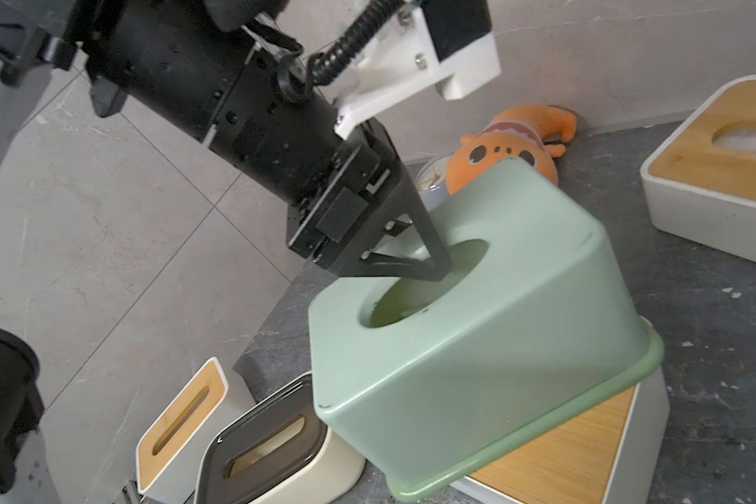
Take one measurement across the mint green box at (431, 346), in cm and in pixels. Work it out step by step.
Real size: about 15.6 cm
Edges: (316, 409), (611, 250)
Apparent size = sqrt((611 - 316)^2 + (409 - 250)^2) = 335 px
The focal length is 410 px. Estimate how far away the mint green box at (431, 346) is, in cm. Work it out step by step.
Distance = focal length * real size / apparent size = 410 * 15.6 / 335 = 19.1 cm
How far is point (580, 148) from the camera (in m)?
0.521
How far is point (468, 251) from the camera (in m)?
0.236
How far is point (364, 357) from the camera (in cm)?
22.2
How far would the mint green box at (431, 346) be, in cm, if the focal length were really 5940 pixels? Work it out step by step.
Distance = focal length * real size / apparent size = 5940 * 15.6 / 335 = 276.6 cm
